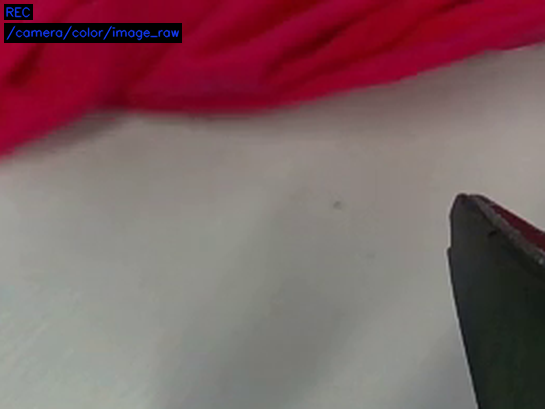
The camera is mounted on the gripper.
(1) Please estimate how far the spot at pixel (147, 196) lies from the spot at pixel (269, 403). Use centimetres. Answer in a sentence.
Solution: The distance of the spot at pixel (147, 196) from the spot at pixel (269, 403) is about 9 cm.
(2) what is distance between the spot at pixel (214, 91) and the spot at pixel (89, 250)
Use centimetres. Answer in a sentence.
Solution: The segment joining the spot at pixel (214, 91) and the spot at pixel (89, 250) has a length of 8 cm.
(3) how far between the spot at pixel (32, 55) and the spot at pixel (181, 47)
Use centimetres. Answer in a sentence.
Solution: The straight-line distance between the spot at pixel (32, 55) and the spot at pixel (181, 47) is 6 cm.
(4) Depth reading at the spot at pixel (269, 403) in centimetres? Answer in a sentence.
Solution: Looking through the camera, the spot at pixel (269, 403) is about 30 cm away.
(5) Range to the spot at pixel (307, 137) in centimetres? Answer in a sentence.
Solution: The spot at pixel (307, 137) appears at a camera distance of 33 cm.
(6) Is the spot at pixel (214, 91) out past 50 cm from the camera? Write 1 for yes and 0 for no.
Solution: 0
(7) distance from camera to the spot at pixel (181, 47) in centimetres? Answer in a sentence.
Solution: From the viewpoint of this photo, the spot at pixel (181, 47) is 31 cm away.
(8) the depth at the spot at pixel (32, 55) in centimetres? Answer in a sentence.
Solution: The spot at pixel (32, 55) lies at roughly 32 cm from the camera.
